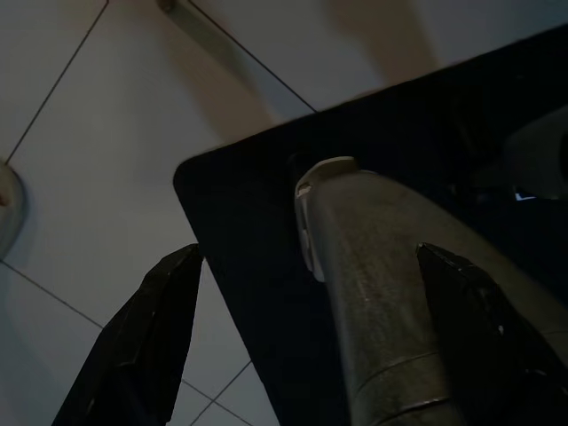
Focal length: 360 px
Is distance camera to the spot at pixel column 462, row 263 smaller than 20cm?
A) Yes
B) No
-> A)
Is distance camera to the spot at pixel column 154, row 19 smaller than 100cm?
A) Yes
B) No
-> A)
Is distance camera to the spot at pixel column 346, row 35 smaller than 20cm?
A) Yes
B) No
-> B)
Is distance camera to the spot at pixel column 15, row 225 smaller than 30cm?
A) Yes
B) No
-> B)
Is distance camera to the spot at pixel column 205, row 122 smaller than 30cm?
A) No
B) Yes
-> A)
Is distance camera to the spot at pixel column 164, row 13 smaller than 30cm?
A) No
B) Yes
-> A)
